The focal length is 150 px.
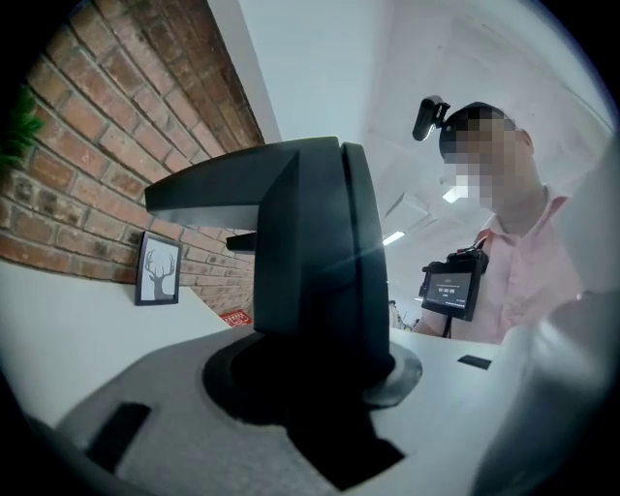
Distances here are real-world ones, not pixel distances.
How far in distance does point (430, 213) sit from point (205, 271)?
122.45 inches

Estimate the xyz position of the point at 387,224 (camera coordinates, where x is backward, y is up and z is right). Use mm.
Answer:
(-3195, 516, 1830)

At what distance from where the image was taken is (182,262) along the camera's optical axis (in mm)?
447

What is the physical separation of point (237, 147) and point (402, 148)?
2196 mm

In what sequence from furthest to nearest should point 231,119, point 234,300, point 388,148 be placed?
point 388,148 > point 234,300 > point 231,119

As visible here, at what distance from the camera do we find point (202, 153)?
1.138 ft

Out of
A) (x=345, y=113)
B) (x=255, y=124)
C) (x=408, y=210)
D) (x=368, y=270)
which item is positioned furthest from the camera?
(x=408, y=210)

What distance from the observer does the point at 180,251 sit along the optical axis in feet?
1.327

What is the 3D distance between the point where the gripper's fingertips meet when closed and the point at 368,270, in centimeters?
6.4

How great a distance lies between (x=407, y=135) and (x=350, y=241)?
2.324 m

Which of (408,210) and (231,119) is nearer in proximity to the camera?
(231,119)

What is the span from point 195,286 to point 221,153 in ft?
1.864

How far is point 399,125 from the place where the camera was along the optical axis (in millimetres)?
1354

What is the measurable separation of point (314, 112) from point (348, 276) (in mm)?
715

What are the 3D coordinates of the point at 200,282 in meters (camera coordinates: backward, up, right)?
(-0.574, -0.170, -0.514)

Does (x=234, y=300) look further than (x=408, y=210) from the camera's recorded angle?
No

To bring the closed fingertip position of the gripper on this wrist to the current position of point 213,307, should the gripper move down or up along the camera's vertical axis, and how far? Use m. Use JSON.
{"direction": "down", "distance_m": 0.317}

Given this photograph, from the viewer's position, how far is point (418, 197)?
2.192 metres

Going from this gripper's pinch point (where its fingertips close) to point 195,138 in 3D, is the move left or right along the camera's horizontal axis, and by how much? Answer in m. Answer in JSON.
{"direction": "left", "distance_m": 0.340}

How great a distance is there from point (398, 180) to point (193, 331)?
297.5 cm

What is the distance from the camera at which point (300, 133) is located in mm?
501

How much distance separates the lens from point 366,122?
1335 mm

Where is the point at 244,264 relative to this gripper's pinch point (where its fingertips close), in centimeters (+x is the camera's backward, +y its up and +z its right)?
(-78.4, -7.0, -43.5)

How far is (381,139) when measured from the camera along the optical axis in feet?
5.559

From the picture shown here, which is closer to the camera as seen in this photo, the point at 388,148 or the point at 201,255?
the point at 201,255

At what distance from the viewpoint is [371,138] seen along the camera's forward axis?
5.732 ft

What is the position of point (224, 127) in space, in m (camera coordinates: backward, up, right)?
(-0.356, 0.388, -0.281)
